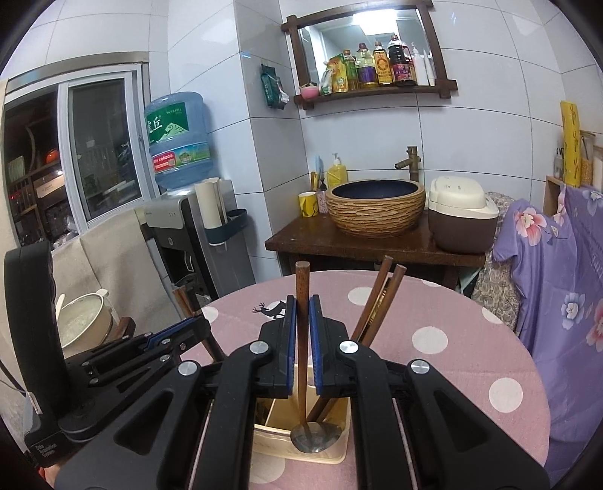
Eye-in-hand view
Find the depth of the surface at (242, 245). Give it in millimetres. No need to be exact. Answer in JSON.
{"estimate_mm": 1036}
Find the depth of the surface at (207, 219). Give it in millimetres. No need to be exact. Answer in JSON.
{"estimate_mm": 771}
how about the surface at (342, 294), is it farther than 1000 mm from the camera
Answer in JSON.
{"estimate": false}
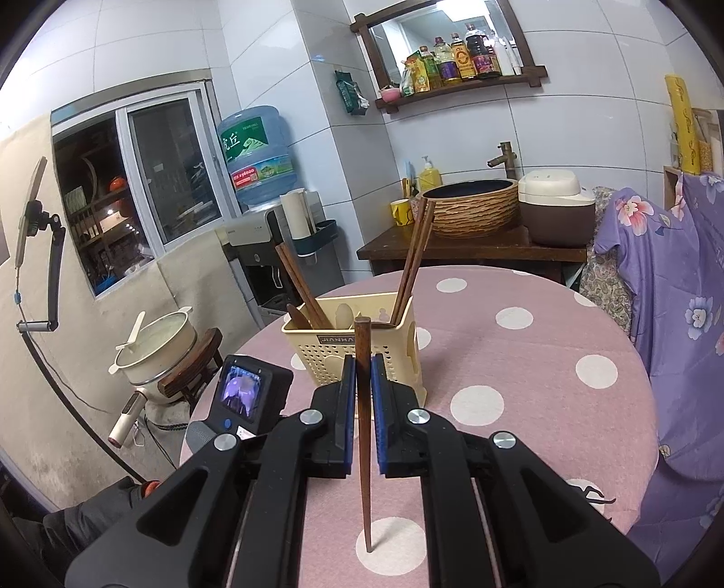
Find the depth of the surface at (199, 289). Give it in millimetres. No need to be exact. Answer in JSON.
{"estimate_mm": 1020}
Find the depth of the surface at (330, 192). Give it in millimetres. No need to be exact. Answer in JSON.
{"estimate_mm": 1048}
how about the surface at (573, 264), is it farther than 300 mm from the camera
Answer in JSON.
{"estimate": true}
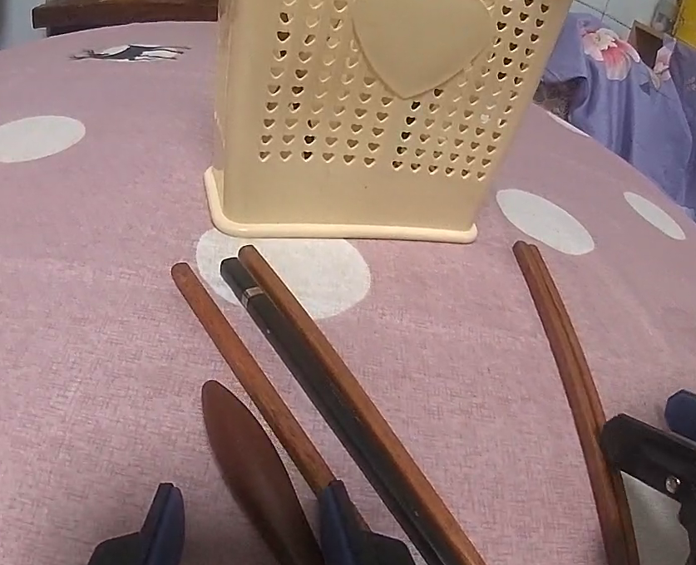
Find the depth of the surface at (604, 194). Give it in millimetres. No need to be exact. Answer in JSON.
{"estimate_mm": 394}
Find the depth of the surface at (140, 394). Give it in millimetres. No need to be exact. Answer in JSON.
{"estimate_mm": 141}
how about the surface at (311, 307), is it farther than 300 mm from the camera
Answer in JSON.
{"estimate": false}
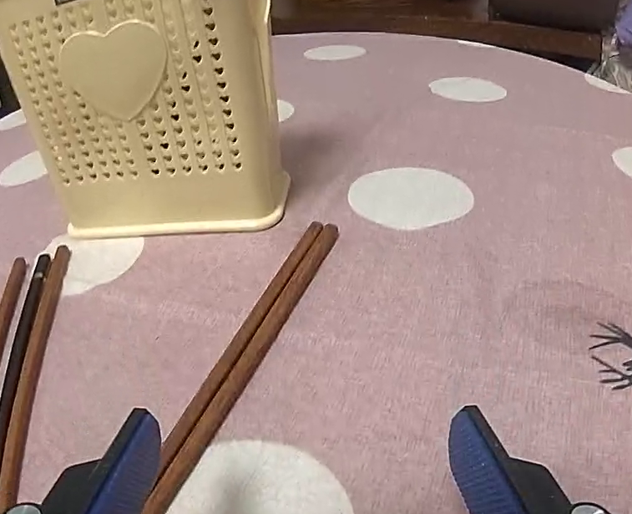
Find the depth of the surface at (528, 199). Give it in millimetres. No need to be exact. Answer in JSON.
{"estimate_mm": 276}
Find the depth of the surface at (119, 147). Give it in millimetres. No need to be exact. Answer in JSON.
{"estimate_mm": 249}
how about the surface at (106, 367), is it farther than 430 mm from the camera
Answer in JSON.
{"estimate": false}
